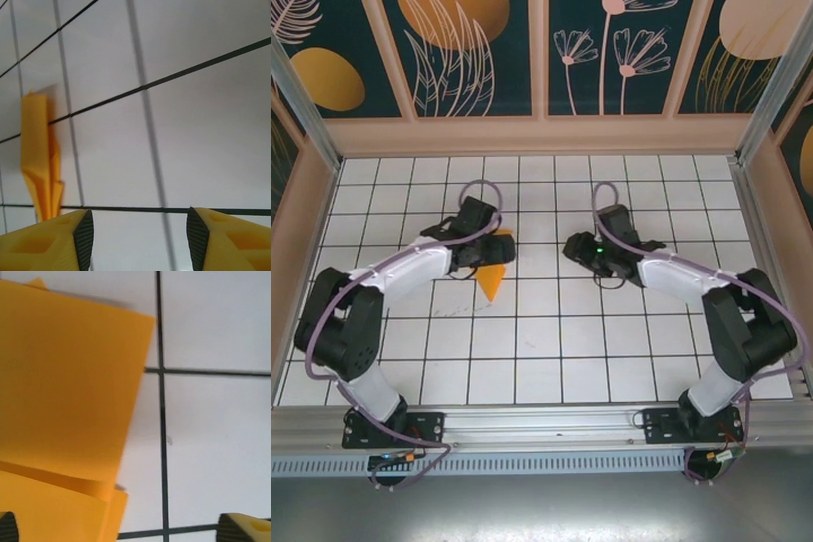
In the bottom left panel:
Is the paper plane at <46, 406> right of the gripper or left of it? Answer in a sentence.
With the gripper as reference, the paper plane at <46, 406> sits to the left.
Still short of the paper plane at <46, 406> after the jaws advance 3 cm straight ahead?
Yes
